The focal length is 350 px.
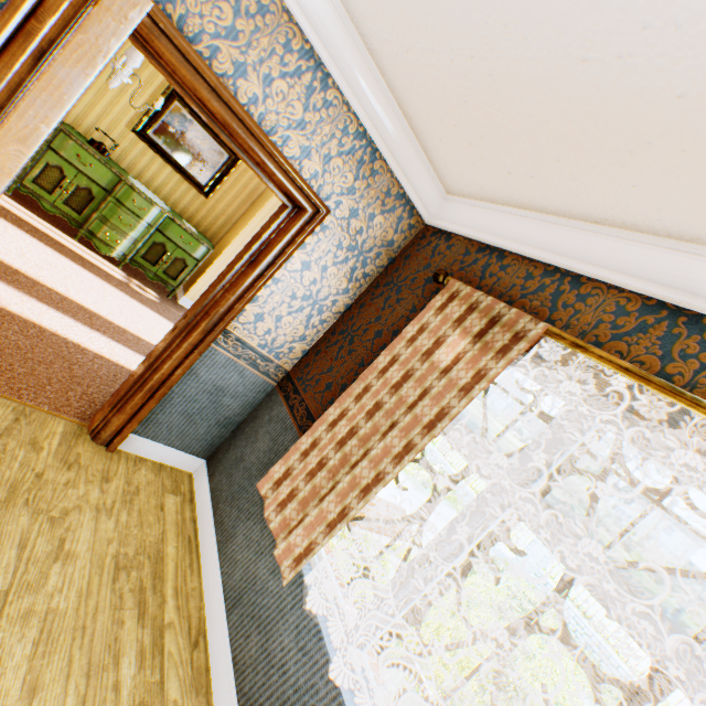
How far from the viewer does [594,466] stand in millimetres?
60656

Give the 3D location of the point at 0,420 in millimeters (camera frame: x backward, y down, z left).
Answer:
(-2229, 428, 2225)

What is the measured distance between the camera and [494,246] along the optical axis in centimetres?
235

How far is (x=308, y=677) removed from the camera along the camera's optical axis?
5.44 ft

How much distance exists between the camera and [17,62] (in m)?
1.62

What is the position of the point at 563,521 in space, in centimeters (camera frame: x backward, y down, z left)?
(-148, 71, -88)

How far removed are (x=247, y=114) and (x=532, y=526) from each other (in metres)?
2.60

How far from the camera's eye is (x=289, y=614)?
188 cm

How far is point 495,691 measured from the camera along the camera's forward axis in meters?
1.53

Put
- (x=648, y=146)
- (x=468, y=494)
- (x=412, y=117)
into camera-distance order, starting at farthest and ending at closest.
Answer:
1. (x=468, y=494)
2. (x=412, y=117)
3. (x=648, y=146)

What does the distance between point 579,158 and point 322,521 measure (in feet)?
7.13

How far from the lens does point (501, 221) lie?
2324 millimetres

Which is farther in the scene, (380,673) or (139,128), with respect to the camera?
(139,128)

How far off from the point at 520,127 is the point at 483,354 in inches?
43.5

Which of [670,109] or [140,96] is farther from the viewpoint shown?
[140,96]

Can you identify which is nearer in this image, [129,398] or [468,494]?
[129,398]

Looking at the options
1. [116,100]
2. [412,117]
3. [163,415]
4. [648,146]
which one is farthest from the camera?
[116,100]

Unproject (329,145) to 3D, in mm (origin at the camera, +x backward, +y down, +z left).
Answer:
(-2367, -1394, 159)

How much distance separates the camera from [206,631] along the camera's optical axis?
215 cm

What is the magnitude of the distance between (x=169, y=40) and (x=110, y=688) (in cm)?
314

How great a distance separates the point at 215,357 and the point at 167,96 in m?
5.28

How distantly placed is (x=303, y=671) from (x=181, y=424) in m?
1.93

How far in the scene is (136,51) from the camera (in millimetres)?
3420
